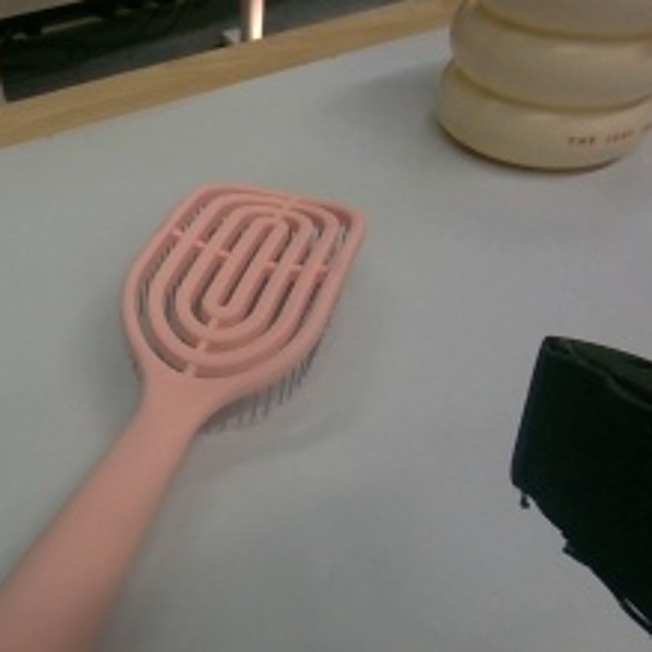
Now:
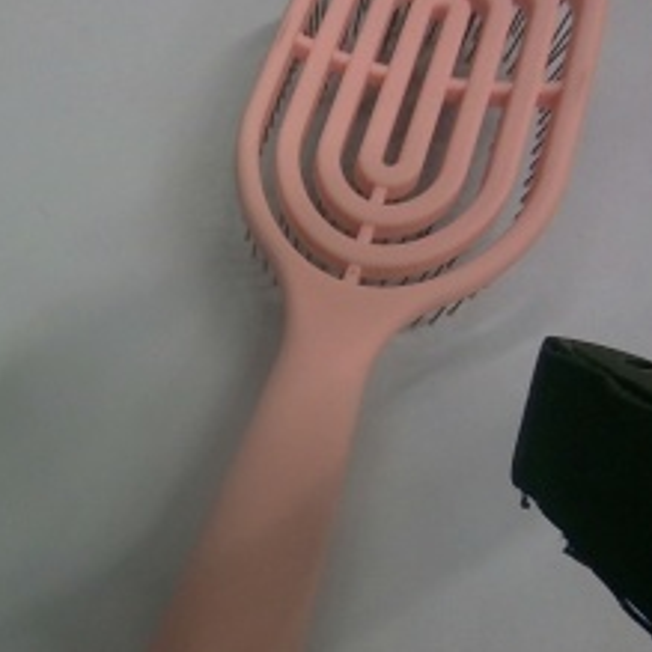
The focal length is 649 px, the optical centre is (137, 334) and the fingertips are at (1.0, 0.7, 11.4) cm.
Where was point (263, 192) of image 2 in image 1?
[137, 318]
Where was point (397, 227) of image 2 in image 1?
[222, 342]
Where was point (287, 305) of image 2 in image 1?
[143, 391]
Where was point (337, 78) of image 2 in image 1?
[195, 255]
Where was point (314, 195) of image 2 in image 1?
[170, 322]
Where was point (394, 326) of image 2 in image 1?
[215, 402]
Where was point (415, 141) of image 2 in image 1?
[239, 293]
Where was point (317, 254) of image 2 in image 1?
[167, 356]
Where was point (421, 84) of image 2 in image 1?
[248, 263]
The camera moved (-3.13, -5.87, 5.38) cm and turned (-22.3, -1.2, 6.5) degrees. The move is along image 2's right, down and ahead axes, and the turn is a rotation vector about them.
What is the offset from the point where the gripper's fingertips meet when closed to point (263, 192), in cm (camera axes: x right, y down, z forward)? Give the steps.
Same point in image 1: (137, 318)
Lens distortion: small
Corrected for the turn = (137, 318) rotated by (22.3, 1.2, -6.5) degrees = (134, 49)
Shift in y = 49 - 192 = -143 px
Pixels from centre = 49 - 334 = -285 px
Depth = (focal length * move down - pixels from centre * move ahead) / shift = (649 * (-5.87) - (-285) * 5.38) / (-143) = (-3809.63 - (-1533.3)) / (-143) = -2276.33 / (-143) = 15.9 cm
Right of the camera = (x - centre x) * depth / focal length = (263 - 137) * 15.9 / 649 = 3.1 cm
Down from the camera = (y - centre y) * depth / focal length = (192 - 334) * 15.9 / 649 = -3.5 cm
From the fingertips = (right, down, depth) - fingertips = (3.1, -3.5, 15.9) - (1.0, 0.7, 11.4) = (2.1, -4.2, 4.5) cm
Would the fingertips close on that exact spot? no
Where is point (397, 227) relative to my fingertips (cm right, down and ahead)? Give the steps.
Same point in image 1: (222, 342)
Lens distortion: small
Corrected for the turn = (222, 342) rotated by (22.3, 1.2, -6.5) degrees = (228, 65)
Shift in x = 228 - 397 = -169 px
Pixels from centre = 228 - 137 = 91 px
Depth = (focal length * move right - pixels from centre * move ahead) / shift = (649 * (-3.13) - 91 * 5.38) / (-169) = (-2031.37 - 489.58) / (-169) = -2520.95 / (-169) = 14.9 cm
Right of the camera = (x - centre x) * depth / focal length = (397 - 137) * 14.9 / 649 = 6.0 cm
Down from the camera = (y - centre y) * depth / focal length = (227 - 334) * 14.9 / 649 = -2.5 cm
From the fingertips = (right, down, depth) - fingertips = (6.0, -2.5, 14.9) - (1.0, 0.7, 11.4) = (5.0, -3.2, 3.5) cm
Would the fingertips close on that exact spot? no
